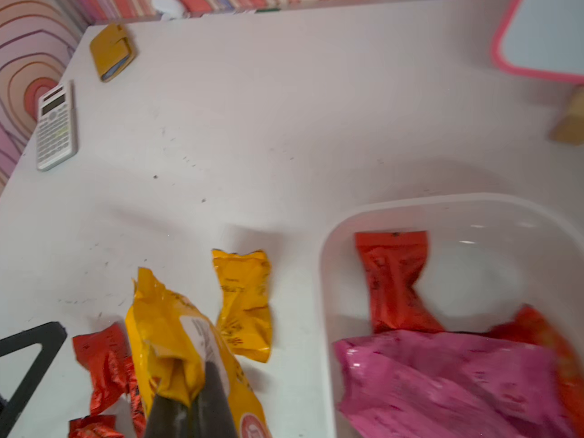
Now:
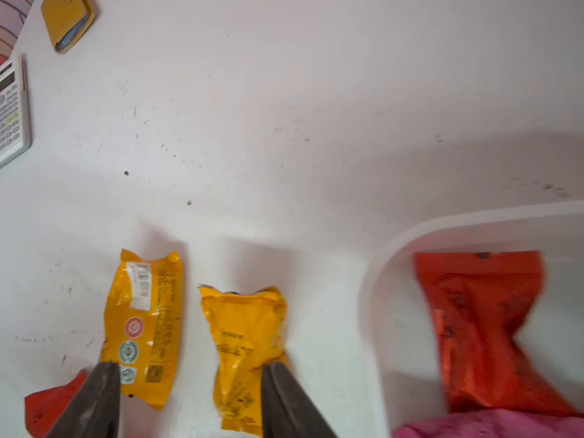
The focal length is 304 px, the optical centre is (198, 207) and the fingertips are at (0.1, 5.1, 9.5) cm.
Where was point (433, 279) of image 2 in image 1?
[365, 249]
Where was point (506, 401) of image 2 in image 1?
[404, 325]
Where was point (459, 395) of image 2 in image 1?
[379, 324]
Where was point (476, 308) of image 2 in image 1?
[389, 267]
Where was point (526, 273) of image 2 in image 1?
[418, 244]
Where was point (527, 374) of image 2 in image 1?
[418, 308]
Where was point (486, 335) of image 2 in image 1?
[394, 283]
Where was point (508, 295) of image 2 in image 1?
[407, 258]
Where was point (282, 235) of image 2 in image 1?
[271, 224]
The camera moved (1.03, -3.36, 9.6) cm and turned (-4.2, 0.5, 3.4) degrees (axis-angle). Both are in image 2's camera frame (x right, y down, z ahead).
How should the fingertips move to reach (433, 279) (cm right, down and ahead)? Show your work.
Match in image 1: (365, 249)
Lens distortion: small
Without the rotation = (365, 249) rotated by (4.2, -0.5, -3.4) degrees = (362, 217)
Disparity in x = 362 - 433 = -71 px
Pixels from centre = 362 - 198 = 164 px
Depth = (focal length * move right - pixels from centre * move ahead) / disparity = (304 * 1.03 - 164 * 9.6) / (-71) = (313.12 - 1574.4) / (-71) = -1261.28 / (-71) = 17.8 cm
Right of the camera: about 13.9 cm
Down from the camera: about 3.9 cm
Offset = (right, down, depth) - fingertips = (13.9, 3.9, 17.8) - (0.1, 5.1, 9.5) = (13.8, -1.2, 8.3) cm
Between the fingers? no
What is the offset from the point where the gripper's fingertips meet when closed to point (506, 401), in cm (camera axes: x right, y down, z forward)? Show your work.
Match in image 1: (404, 325)
Lens distortion: small
Without the rotation = (404, 325) rotated by (4.2, -0.5, -3.4) degrees = (401, 288)
Disparity in y = 288 - 401 = -113 px
Pixels from centre = 288 - 207 = 81 px
Depth = (focal length * move down - pixels from centre * move ahead) / disparity = (304 * (-3.36) - 81 * 9.6) / (-113) = (-1021.44 - 777.6) / (-113) = -1799.04 / (-113) = 15.9 cm
Right of the camera: about 16.2 cm
Down from the camera: about 9.5 cm
Offset = (right, down, depth) - fingertips = (16.2, 9.5, 15.9) - (0.1, 5.1, 9.5) = (16.1, 4.4, 6.4) cm
Between the fingers? no
